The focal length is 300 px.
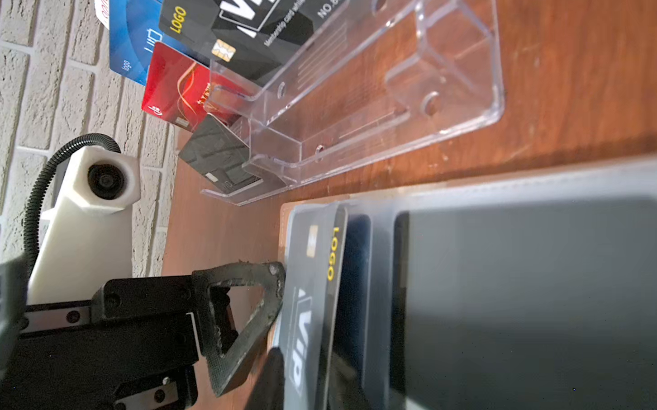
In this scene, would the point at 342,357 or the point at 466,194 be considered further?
the point at 342,357

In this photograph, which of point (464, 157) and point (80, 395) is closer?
point (464, 157)

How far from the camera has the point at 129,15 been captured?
0.146m

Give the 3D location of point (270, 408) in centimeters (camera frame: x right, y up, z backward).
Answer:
(-1.3, -4.2, -6.9)

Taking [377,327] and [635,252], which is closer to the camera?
[635,252]

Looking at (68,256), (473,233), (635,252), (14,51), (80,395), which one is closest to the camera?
(635,252)

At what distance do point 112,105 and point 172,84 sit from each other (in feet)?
1.691

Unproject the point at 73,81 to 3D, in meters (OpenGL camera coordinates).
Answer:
(-0.464, 0.211, -0.509)

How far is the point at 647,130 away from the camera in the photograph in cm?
6.2

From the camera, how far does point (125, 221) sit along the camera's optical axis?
0.179 meters

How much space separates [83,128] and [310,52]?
1.991ft

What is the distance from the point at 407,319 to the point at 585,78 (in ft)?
0.218

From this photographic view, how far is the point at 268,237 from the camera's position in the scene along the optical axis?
189 millimetres

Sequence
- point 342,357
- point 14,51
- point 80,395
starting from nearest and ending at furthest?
point 342,357 → point 80,395 → point 14,51

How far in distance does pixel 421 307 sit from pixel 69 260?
17.9 centimetres

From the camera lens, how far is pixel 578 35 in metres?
0.071

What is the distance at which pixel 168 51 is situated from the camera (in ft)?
0.455

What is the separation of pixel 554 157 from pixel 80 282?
211 millimetres

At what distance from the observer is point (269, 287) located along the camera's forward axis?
149 mm

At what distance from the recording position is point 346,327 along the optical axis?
0.101 meters

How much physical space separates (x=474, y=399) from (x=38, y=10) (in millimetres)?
759

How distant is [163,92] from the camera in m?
0.174

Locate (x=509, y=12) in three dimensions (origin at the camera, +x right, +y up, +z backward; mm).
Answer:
(48, 48, -83)
